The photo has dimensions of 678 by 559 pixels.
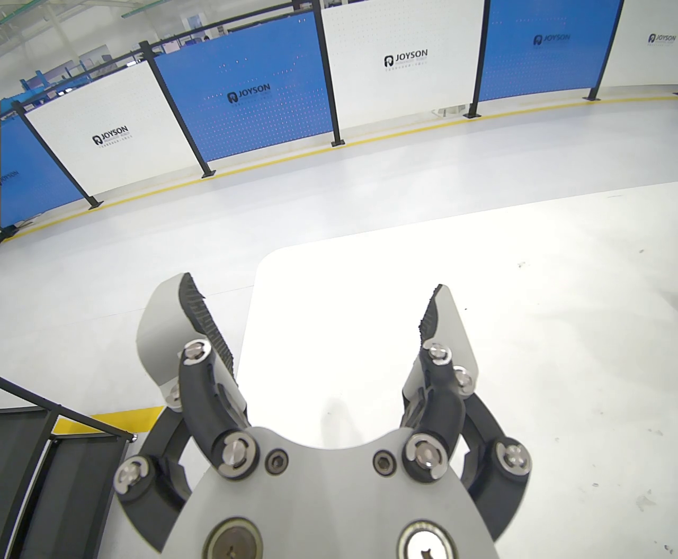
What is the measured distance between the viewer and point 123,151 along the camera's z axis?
2.394 metres

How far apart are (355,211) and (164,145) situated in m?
2.134

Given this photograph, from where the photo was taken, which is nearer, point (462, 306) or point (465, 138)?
point (462, 306)

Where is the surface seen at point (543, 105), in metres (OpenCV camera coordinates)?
(2.347, -1.992, 2.569)

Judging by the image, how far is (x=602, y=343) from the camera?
0.816ft

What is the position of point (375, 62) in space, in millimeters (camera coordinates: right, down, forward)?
(414, -2016, 2186)

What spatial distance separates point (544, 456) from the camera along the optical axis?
198mm

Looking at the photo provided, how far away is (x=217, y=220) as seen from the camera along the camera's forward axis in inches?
79.13

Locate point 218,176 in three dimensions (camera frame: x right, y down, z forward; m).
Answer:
(-1.168, -1.165, 2.639)

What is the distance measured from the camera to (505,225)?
1.296 ft

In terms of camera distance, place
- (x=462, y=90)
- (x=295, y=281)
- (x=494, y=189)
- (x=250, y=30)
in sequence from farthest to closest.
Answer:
(x=462, y=90)
(x=250, y=30)
(x=494, y=189)
(x=295, y=281)

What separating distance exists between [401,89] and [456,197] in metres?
1.507

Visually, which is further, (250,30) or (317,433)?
(250,30)

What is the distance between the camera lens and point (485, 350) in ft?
0.885

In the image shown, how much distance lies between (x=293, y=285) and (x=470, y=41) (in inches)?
123.64

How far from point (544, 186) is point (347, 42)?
1.955 m

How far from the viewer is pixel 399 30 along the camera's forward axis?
2.025m

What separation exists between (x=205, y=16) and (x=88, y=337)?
2.681 metres

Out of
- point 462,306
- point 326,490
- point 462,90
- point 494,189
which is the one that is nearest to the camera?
point 326,490

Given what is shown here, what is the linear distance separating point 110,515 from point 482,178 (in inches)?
105.49

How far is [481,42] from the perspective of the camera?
84.63 inches

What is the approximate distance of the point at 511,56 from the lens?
224.9 cm
